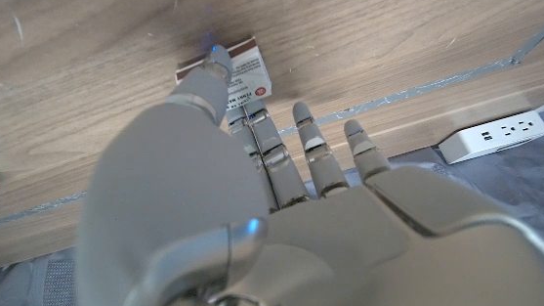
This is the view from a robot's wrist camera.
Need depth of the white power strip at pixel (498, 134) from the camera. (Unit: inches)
Depth: 15.6 in.

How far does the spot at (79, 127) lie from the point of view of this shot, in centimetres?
Estimated at 16.7 cm.

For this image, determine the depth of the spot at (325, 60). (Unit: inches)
Its depth is about 6.5 in.

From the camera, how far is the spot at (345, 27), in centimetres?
About 14.2 cm from the camera.

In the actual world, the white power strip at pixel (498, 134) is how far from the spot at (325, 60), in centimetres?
That's roughly 43.7 cm.

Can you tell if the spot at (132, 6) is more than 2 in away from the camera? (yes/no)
yes

